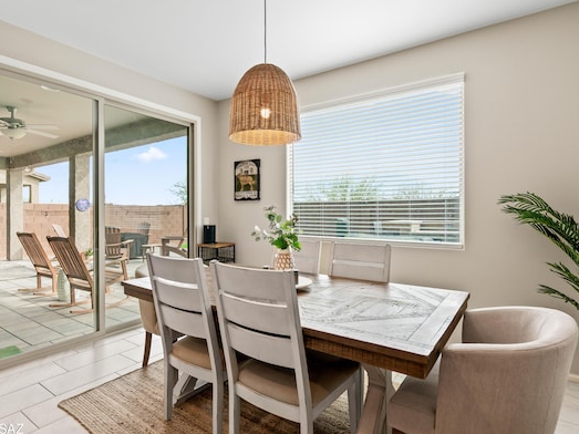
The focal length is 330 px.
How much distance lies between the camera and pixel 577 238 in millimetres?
2154

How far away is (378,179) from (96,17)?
272 centimetres

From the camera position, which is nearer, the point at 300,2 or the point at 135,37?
the point at 300,2

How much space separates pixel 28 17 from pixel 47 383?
2.70 meters

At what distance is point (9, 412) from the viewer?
6.58 ft

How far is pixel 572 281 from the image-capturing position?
87.5 inches

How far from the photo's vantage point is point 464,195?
9.31 ft

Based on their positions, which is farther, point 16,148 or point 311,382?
point 16,148

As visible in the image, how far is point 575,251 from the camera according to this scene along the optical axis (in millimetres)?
2192

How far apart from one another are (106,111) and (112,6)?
116 cm

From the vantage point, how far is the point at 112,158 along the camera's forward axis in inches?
131

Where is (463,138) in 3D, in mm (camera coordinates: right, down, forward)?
(1455, -656, 2841)

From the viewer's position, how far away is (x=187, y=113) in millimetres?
4029

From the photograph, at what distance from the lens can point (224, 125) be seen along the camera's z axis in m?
4.40

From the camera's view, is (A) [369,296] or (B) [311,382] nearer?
(B) [311,382]

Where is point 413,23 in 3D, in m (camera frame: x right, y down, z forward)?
(0.97, -1.52, 2.64)

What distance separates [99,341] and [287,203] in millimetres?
2347

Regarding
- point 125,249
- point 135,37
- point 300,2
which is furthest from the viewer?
point 125,249

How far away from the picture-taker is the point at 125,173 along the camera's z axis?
3.47 metres

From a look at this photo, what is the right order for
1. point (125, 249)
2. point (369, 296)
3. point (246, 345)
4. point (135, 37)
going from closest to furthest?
point (246, 345), point (369, 296), point (135, 37), point (125, 249)

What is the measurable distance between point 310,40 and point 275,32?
1.09 ft

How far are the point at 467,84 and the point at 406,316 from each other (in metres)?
2.21

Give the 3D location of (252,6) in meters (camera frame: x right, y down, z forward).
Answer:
(-0.26, -1.52, 2.39)
